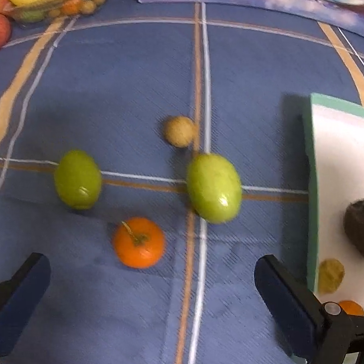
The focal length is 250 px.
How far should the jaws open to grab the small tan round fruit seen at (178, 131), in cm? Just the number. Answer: 2.6
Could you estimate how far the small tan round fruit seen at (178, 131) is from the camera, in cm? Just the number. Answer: 19.7
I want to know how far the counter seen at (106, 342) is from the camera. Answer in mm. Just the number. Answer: 159
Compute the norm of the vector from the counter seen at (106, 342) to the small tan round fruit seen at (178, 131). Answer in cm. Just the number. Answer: 17.9
